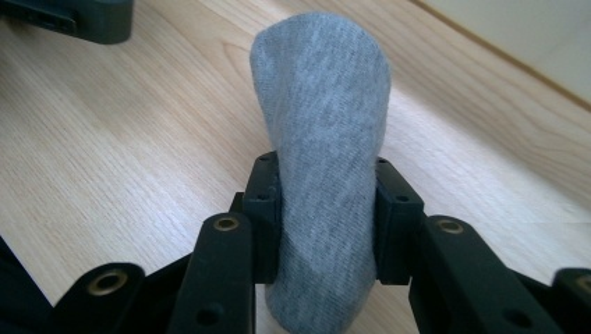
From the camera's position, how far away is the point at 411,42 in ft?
0.49

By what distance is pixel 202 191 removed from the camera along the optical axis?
139 millimetres

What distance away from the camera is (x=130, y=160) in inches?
5.72

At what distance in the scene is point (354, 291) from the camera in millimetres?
77

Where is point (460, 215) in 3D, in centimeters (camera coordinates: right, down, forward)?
(6.9, 2.0, 12.6)

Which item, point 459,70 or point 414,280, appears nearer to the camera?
point 414,280

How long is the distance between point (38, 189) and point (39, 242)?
0.084 feet

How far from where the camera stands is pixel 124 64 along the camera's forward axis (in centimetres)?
16.0

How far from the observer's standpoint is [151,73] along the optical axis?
0.16 meters

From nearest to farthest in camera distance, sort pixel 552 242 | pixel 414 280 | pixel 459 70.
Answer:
1. pixel 414 280
2. pixel 552 242
3. pixel 459 70

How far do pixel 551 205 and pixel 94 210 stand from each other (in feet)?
0.66

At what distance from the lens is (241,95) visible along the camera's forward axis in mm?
149

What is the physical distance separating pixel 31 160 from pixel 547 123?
0.799ft

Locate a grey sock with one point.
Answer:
(324, 139)

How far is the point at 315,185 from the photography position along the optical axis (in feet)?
0.24

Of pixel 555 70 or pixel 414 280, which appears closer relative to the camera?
pixel 414 280

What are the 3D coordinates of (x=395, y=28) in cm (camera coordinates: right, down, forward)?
(5.0, -6.9, 15.1)

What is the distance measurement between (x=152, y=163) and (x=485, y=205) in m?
0.15
